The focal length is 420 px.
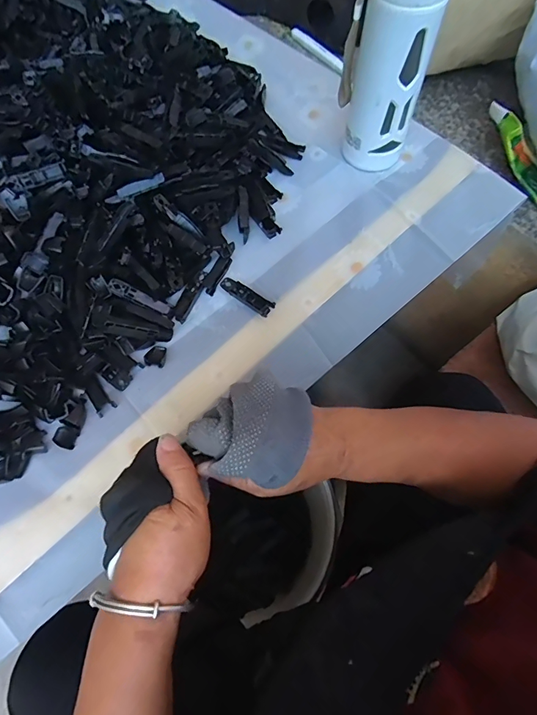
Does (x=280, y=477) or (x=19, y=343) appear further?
(x=19, y=343)

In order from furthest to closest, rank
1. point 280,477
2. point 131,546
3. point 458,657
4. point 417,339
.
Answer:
point 417,339
point 280,477
point 131,546
point 458,657

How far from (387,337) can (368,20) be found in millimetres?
655

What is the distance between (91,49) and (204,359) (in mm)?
437

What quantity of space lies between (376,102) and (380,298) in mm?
205

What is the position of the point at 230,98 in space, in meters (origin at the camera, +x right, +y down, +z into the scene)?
(-0.047, -0.315, 0.505)

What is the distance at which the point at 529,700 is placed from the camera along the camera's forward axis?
0.19m

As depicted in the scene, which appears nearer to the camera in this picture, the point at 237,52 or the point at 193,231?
the point at 193,231

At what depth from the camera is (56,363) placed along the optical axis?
0.40 meters

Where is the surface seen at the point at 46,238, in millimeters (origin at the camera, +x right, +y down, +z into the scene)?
(-218, -117, 407)

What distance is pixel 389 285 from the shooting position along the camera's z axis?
460 mm

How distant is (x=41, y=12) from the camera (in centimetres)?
57.6

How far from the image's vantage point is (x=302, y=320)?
16.99 inches

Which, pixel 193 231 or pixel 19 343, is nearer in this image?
pixel 19 343

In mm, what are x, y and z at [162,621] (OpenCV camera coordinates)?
(-64, 160, 252)

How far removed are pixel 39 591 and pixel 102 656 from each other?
0.443 ft

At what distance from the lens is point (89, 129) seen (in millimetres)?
428

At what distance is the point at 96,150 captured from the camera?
0.42 m

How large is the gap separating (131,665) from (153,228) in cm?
37.5

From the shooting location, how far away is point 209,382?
410 mm

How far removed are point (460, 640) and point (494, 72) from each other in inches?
34.21

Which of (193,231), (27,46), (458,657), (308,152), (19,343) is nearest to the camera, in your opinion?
(458,657)

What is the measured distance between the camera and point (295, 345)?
42.7cm
